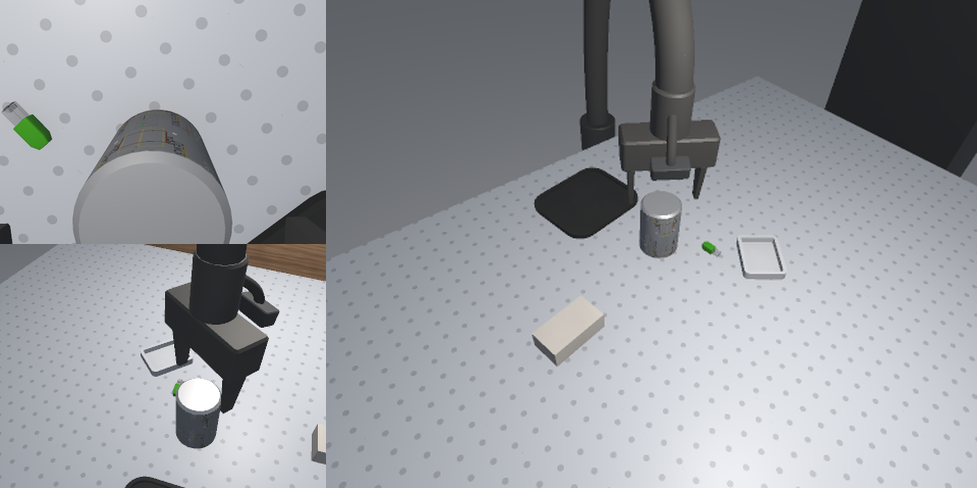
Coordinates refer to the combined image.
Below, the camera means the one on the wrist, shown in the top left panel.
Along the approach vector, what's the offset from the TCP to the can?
1.5 centimeters

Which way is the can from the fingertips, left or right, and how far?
right by 0.2 centimeters

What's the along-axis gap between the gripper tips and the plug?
11.0 centimeters

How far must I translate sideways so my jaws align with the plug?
left by 9.6 centimeters

